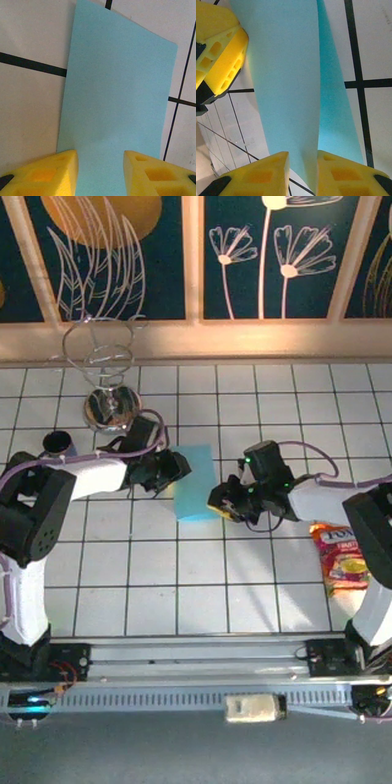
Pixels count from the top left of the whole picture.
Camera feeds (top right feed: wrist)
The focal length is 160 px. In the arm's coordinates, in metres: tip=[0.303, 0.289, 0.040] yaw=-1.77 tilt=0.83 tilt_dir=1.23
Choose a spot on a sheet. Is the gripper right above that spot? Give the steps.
Sheet: pixel (285, 82)
Where the gripper would land: (330, 139)
Error right in the picture ≈ -0.042 m
Error up in the picture ≈ 0.034 m
Picture right, in the arm's axes = (cos(yaw), sin(yaw)) = (cos(-1.77), sin(-1.77)) = (-0.198, -0.980)
Picture up, in the arm's axes = (-sin(yaw), cos(yaw)) = (0.980, -0.198)
Move = error right × picture right + error up × picture up = -0.042 × (-0.198, -0.980) + 0.034 × (0.980, -0.198) = (0.042, 0.034) m
Target = tip + move = (0.303, 0.289) + (0.042, 0.034) = (0.345, 0.323) m
Length of the move = √(0.042² + 0.034²) = 0.054 m
Lined up (within 0.02 m)? 0.054 ≥ 0.02, so no
